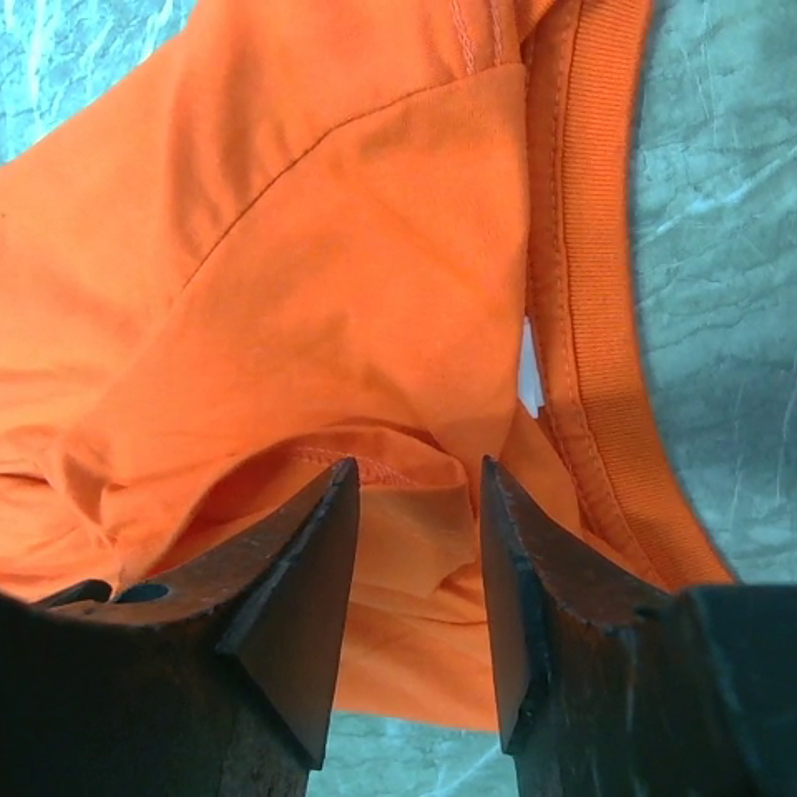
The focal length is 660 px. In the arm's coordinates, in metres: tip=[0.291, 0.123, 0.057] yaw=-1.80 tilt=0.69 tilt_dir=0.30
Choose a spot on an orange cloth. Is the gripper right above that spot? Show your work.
Orange cloth: pixel (254, 273)
Going straight down, the gripper lands at: (459, 438)
Offset right in the picture ≈ -0.066 m
Offset up in the picture ≈ 0.040 m
Picture right, in the arm's axes = (cos(yaw), sin(yaw)) = (cos(-1.80), sin(-1.80)) = (-0.227, -0.974)
Picture up, in the arm's axes = (-sin(yaw), cos(yaw)) = (0.974, -0.227)
Move = offset right · picture right + offset up · picture up = -0.066 · (-0.227, -0.974) + 0.040 · (0.974, -0.227) = (0.054, 0.055) m
Target = tip + move = (0.291, 0.123) + (0.054, 0.055) = (0.345, 0.178) m
Length of the move = √(0.054² + 0.055²) = 0.077 m
Lined up (within 0.02 m)? 0.077 ≥ 0.02, so no
